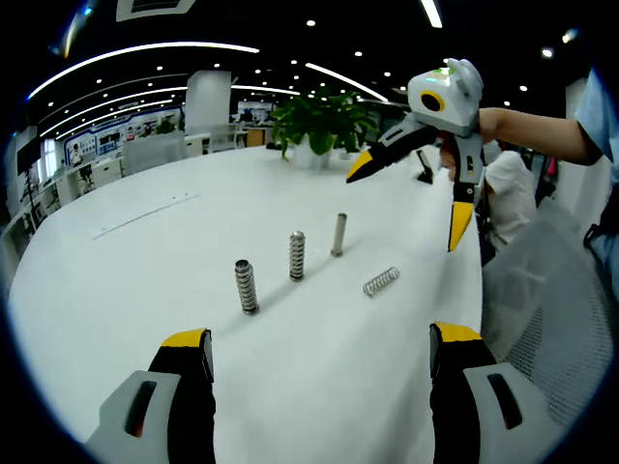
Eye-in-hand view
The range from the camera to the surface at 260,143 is 3.96 m.
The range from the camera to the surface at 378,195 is 0.52 m.
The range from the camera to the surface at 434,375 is 0.06 m.
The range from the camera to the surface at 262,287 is 0.22 m.
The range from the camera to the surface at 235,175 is 0.58 m.
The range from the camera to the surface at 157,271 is 0.21 m.
